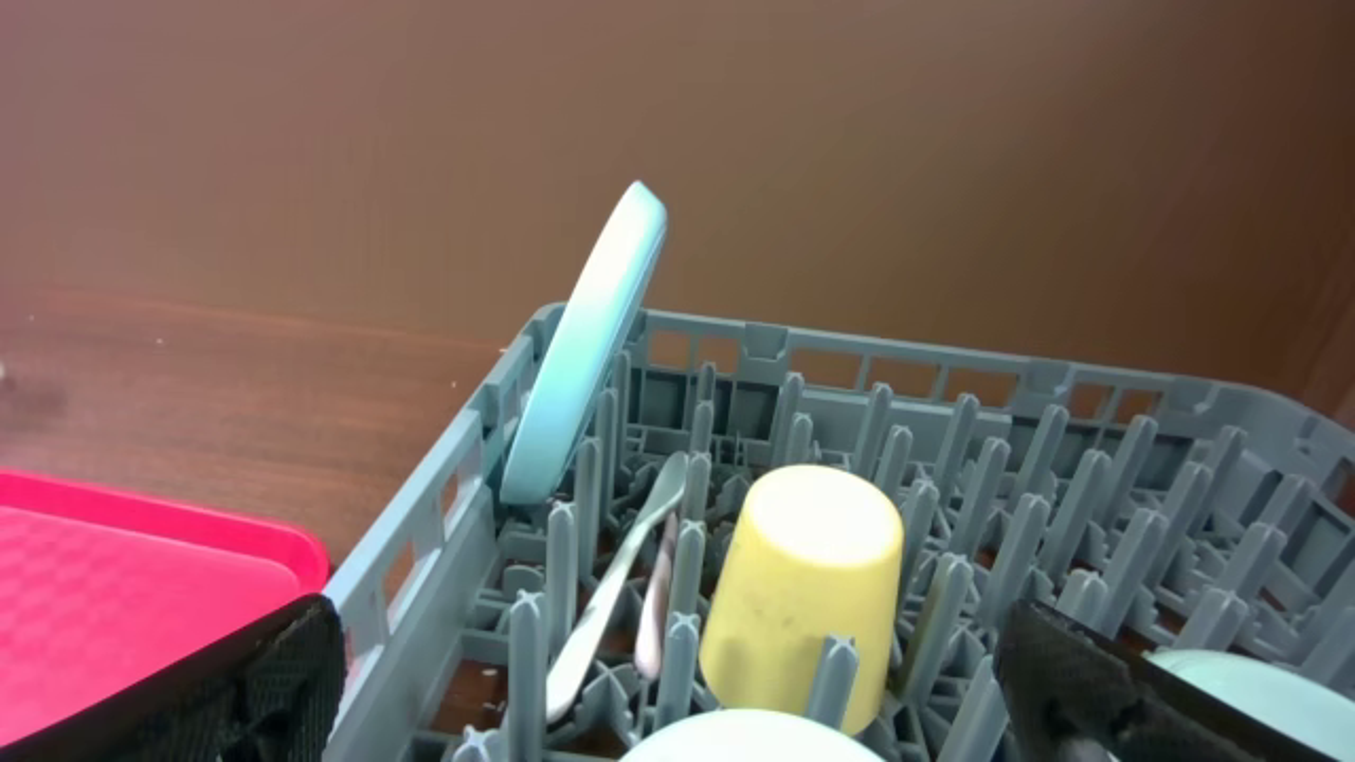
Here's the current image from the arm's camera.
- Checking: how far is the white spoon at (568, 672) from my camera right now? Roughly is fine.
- 27 cm
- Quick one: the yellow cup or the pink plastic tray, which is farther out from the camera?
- The pink plastic tray
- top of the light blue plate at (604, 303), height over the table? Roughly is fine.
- 19 cm
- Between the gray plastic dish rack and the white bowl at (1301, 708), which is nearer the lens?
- The white bowl
